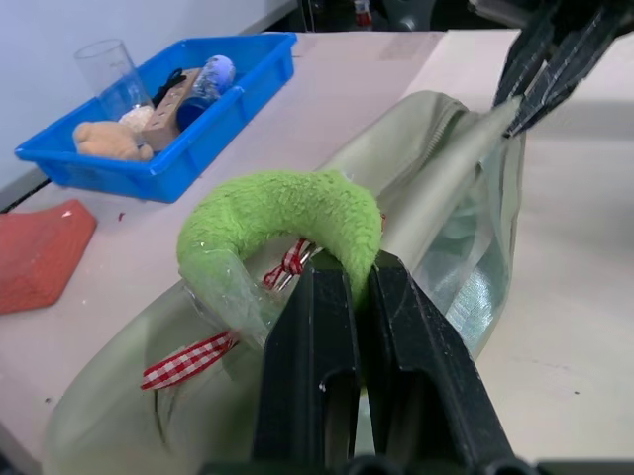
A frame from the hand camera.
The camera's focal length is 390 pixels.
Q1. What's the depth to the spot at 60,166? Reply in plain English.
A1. The camera sees the spot at 60,166 at a depth of 45.7 centimeters.

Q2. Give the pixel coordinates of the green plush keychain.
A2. 281,223

